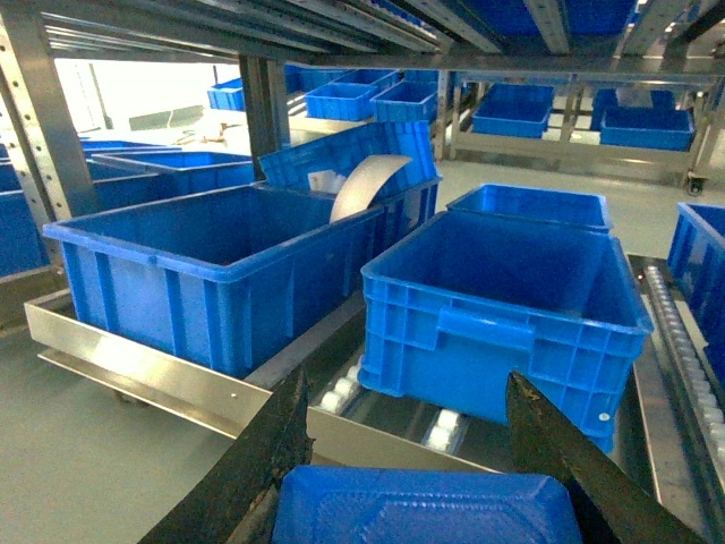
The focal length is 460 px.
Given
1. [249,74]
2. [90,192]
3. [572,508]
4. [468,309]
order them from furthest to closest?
[249,74] → [90,192] → [468,309] → [572,508]

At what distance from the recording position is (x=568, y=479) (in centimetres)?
6.7

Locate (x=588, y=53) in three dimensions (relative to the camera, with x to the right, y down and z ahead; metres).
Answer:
(0.486, -0.511, 1.002)

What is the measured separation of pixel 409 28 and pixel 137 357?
82.9 centimetres

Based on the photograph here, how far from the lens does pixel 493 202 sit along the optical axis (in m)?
1.256

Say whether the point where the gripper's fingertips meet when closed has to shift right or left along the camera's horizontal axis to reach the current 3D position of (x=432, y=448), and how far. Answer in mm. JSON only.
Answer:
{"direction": "right", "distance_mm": 56}

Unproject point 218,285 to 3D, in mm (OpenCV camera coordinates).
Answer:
(-180, 2, 540)

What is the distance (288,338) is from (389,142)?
536 millimetres

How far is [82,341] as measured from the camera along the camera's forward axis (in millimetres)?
690

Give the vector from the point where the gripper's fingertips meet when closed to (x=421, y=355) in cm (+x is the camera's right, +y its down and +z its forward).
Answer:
(5.3, 6.4, 44.5)

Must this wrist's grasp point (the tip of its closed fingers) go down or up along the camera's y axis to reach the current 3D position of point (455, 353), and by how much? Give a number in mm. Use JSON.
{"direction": "down", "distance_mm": 58}

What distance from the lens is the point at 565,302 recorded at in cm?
85.8

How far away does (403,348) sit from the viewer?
1.800 feet

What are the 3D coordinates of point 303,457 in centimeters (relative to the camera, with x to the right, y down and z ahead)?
(-1.2, 3.2, 8.5)

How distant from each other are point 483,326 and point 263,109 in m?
1.001

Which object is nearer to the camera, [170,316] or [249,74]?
[170,316]

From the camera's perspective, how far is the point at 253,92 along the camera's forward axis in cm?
121.3

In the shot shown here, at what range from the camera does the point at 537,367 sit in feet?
1.597

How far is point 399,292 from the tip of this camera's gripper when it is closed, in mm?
424

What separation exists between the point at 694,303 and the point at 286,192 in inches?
33.80

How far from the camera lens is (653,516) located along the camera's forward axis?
0.203 feet

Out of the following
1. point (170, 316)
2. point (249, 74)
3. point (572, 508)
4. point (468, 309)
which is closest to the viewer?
point (572, 508)

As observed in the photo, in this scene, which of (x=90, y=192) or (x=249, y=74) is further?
(x=249, y=74)

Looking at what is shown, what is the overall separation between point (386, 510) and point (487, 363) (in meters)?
0.470

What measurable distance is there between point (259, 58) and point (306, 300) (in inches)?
30.37

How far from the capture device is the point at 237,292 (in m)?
0.554

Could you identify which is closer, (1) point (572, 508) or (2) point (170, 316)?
(1) point (572, 508)
